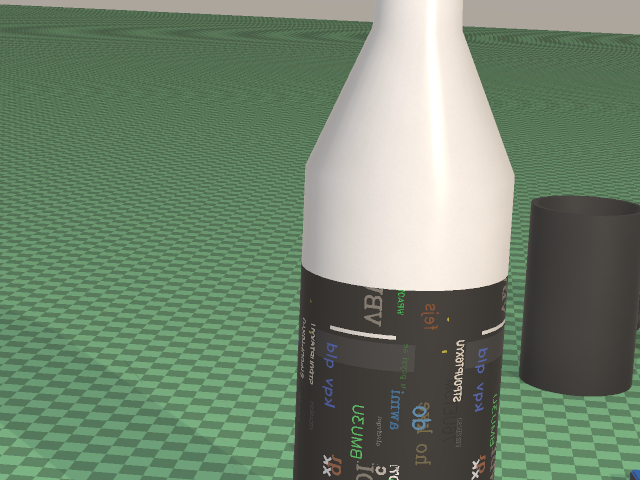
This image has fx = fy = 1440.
Question: i need the depth for the spot at pixel (67, 292)
Use centimeters. Just the number.
Answer: 108.3

Question: In this image, which is closer: the spot at pixel (200, 381) or the spot at pixel (527, 53)?
Answer: spot at pixel (200, 381)

Question: For this image, determine the depth of the spot at pixel (606, 92). Use centimeters. Just the number.
Answer: 283.9

Question: In this picture, how far from the camera is the spot at pixel (285, 345) (centimeters)? Just the number.
Answer: 96.6

Question: I want to know how far the spot at pixel (636, 70) is from the camera. Use centimeters. Just the number.
Answer: 341.7

Question: I'd like the distance from the camera to the spot at pixel (526, 347). Use centimeters. Just the number.
Answer: 90.2

